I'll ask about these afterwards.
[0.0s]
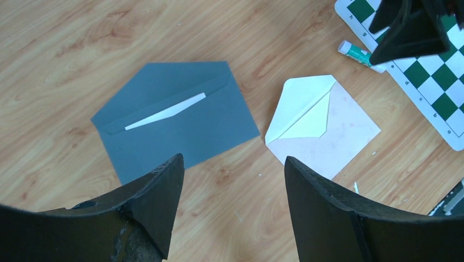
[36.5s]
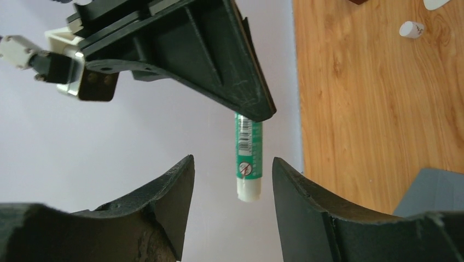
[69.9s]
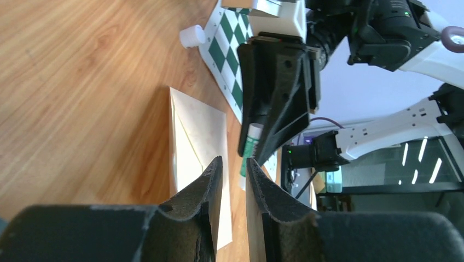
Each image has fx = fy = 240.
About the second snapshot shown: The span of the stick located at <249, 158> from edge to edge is 2 centimeters.
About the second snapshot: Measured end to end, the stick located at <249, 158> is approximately 6 centimeters.
